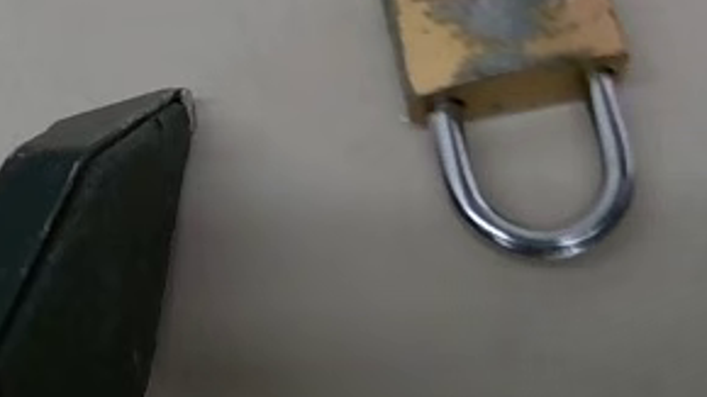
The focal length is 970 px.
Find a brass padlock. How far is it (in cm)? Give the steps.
Position in the image: (500, 18)
Edge pixels: (398, 57), (612, 10)
Size in pixels = √((612 - 398)² + (57 - 10)²) = 219 px
Physical size ≈ 2.3 cm
Depth = focal length · physical size / size in pixels = 970 · 2.3 / 219 = 10.2 cm
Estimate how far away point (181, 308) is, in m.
0.094
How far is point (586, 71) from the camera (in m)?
0.102
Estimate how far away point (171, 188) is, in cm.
9.7
